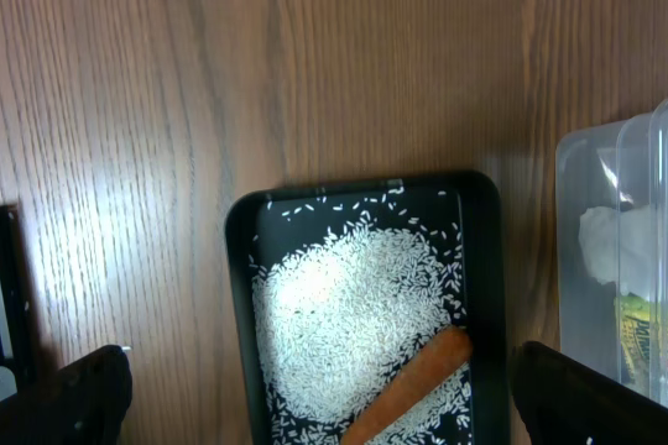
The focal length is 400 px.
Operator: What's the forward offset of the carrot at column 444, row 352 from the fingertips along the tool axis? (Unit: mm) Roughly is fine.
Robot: approximately 157 mm
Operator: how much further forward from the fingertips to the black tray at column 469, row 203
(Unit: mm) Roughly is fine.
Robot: approximately 210 mm
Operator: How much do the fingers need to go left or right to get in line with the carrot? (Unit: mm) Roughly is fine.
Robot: right by 96 mm
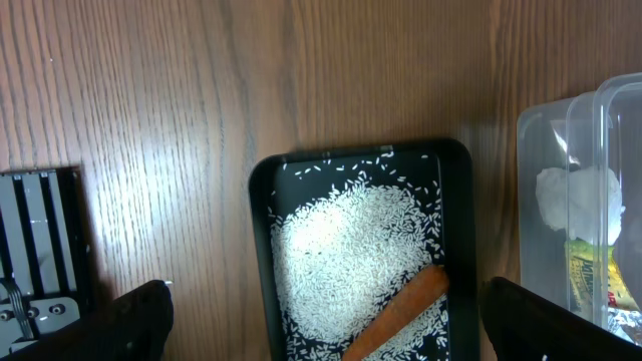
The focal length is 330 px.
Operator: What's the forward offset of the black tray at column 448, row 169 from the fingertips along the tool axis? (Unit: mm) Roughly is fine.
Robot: approximately 208 mm
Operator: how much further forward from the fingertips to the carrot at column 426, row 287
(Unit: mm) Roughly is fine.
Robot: approximately 156 mm
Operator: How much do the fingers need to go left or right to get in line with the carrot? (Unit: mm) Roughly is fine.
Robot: right by 96 mm
